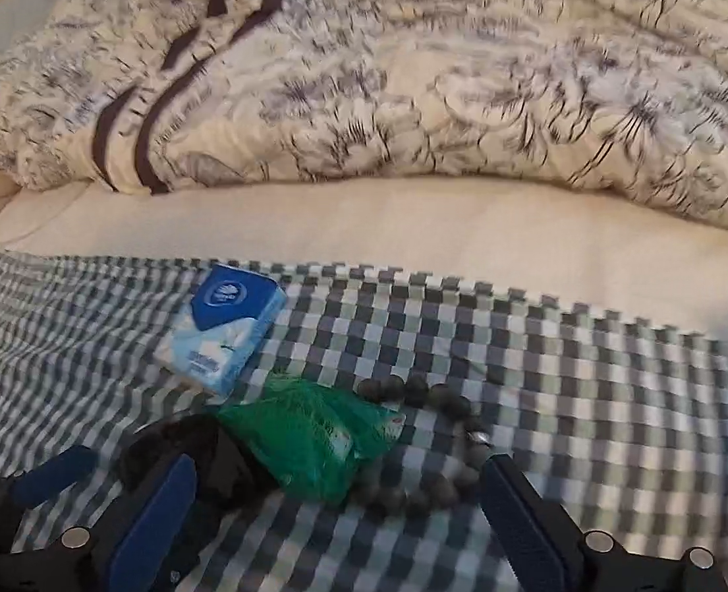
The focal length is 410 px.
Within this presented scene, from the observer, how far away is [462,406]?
18.1 cm

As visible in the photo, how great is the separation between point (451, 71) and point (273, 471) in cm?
28.8

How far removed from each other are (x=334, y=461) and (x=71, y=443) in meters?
0.196

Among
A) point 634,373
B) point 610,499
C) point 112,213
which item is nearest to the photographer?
point 610,499

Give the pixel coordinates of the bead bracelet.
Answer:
(425,436)

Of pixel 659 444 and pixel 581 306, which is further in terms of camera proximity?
pixel 581 306

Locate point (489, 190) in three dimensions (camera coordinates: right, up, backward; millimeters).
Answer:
(95, 81, -291)

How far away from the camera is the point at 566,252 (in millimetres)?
238

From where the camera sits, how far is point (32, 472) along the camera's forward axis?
14.5 cm

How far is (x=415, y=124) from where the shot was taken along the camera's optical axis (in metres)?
0.273

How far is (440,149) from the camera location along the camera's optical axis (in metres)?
0.279

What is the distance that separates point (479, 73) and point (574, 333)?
19.9cm

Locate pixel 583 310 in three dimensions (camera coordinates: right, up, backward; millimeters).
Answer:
(119, -5, -198)

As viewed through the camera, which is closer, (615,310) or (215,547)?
(215,547)

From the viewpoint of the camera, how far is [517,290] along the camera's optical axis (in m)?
0.214

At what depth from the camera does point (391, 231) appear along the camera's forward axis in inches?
10.94

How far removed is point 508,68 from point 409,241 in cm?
15.8

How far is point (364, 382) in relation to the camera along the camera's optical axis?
0.656ft
